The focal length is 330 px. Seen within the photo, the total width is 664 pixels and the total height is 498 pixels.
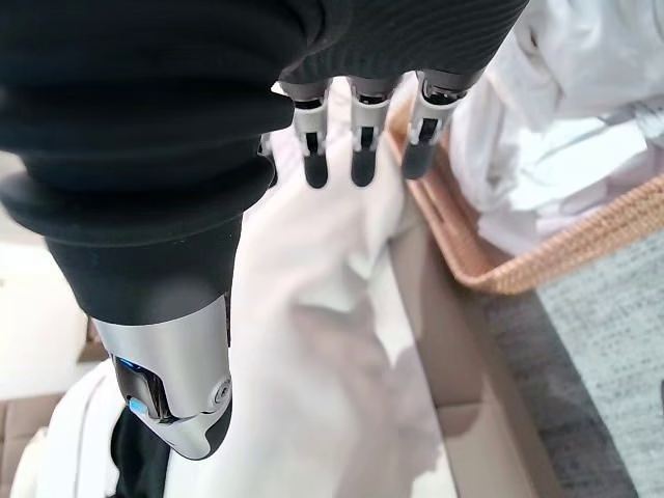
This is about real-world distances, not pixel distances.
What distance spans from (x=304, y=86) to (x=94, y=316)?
0.09 meters

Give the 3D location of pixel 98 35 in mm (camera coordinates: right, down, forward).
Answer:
(-27, -27, 39)

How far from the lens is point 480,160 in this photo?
0.38 metres

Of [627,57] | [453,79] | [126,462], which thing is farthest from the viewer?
[126,462]

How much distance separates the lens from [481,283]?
1.132ft

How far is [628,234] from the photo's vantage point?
0.30 metres

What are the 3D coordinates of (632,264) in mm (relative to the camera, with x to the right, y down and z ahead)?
(388, 0, 409)

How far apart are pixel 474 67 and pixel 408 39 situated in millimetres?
29

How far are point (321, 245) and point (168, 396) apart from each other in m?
0.34

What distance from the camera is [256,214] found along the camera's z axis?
45.0 centimetres

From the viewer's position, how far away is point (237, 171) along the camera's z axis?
0.06 m

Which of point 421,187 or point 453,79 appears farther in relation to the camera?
point 421,187

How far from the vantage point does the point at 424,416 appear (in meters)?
0.36

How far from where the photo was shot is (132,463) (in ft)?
1.30

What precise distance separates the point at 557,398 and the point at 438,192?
0.32 m

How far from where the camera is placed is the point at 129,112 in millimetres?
42

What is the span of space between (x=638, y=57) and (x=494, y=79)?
0.386ft

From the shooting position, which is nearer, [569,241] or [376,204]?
[569,241]

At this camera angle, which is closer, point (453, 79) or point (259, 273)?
point (453, 79)

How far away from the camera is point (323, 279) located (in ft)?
1.28

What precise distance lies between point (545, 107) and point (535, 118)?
12 millimetres

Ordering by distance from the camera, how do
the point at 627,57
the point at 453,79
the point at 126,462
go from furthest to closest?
the point at 126,462
the point at 627,57
the point at 453,79

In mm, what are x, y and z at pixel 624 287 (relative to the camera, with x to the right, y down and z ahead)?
(381, 30, 413)
